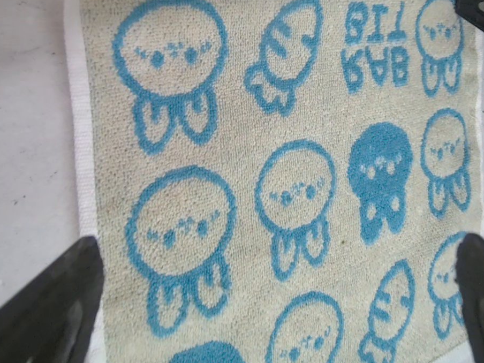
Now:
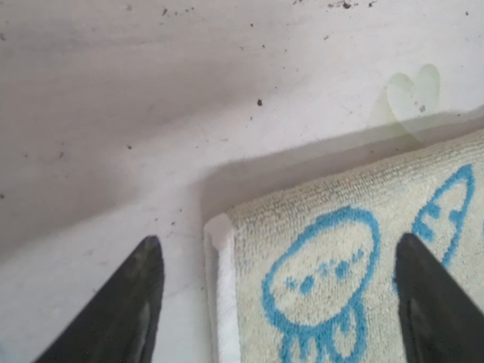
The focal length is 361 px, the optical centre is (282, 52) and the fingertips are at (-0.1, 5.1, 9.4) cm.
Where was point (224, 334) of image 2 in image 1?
[73, 70]
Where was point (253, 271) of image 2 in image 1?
[98, 23]
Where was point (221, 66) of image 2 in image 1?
out of view
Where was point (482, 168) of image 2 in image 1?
out of view
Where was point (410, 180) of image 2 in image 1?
out of view
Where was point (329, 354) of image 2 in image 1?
[181, 125]
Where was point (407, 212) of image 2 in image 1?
[253, 20]
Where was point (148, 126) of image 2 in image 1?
out of view
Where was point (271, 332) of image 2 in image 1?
[124, 90]
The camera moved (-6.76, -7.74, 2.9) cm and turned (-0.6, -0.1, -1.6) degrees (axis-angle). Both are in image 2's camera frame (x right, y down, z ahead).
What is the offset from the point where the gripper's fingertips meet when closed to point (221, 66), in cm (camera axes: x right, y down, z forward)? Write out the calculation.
Match in image 1: out of view, so can't triangulate
Depth ≈ 12.3 cm
Right of the camera = (x − centre x) × depth ÷ focal length = (221 − 282) × 12.3 ÷ 361 = -2.1 cm
Down from the camera = (y − centre y) × depth ÷ focal length = (66 − 52) × 12.3 ÷ 361 = 0.5 cm
From the fingertips = (right, down, depth) − fingertips = (-2.1, 0.5, 12.3) − (-0.1, 5.1, 9.4) = (-2.0, -4.6, 2.9) cm
Between the fingers? no
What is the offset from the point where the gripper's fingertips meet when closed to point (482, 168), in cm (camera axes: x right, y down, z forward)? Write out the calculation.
Match in image 1: out of view, so can't triangulate
Depth ≈ 17.2 cm
Right of the camera ≈ 9.6 cm
Down from the camera ≈ 5.2 cm
From the fingertips = (right, down, depth) − fingertips = (9.6, 5.2, 17.2) − (-0.1, 5.1, 9.4) = (9.7, 0.1, 7.8) cm
Between the fingers? no
